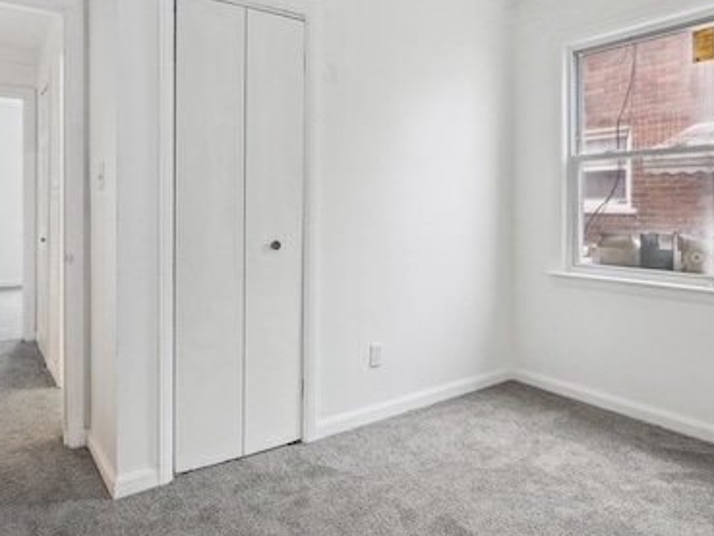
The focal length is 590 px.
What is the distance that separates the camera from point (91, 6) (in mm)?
2667

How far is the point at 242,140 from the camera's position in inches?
104

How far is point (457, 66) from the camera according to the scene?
3498mm

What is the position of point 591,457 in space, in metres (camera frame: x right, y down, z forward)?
(1.08, 0.87, 2.80)

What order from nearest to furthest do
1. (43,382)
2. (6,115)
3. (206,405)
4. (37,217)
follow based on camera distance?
1. (206,405)
2. (43,382)
3. (37,217)
4. (6,115)

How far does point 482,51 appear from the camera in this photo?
3.63m

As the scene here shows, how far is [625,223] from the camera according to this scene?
133 inches

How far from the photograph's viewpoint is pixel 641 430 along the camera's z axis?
10.3ft

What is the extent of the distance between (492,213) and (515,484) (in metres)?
1.79

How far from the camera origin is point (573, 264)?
3626mm

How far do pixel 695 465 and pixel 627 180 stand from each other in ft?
4.95

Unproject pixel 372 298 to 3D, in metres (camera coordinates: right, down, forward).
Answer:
(0.08, 0.16, 3.20)

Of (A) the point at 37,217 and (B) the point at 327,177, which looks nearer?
(B) the point at 327,177

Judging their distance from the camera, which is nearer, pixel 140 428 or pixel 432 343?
pixel 140 428

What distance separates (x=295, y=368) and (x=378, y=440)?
0.55 meters

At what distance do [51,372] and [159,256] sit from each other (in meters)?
2.26

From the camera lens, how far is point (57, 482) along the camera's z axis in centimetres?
250

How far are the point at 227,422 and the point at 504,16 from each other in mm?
2932

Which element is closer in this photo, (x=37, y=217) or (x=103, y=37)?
(x=103, y=37)

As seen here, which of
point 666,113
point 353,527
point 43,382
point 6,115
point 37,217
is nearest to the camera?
point 353,527

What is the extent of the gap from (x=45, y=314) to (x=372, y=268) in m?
2.85

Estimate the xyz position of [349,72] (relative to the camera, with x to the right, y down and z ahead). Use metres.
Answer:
(-0.04, -1.00, 3.01)

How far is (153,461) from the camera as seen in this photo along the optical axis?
2473 mm
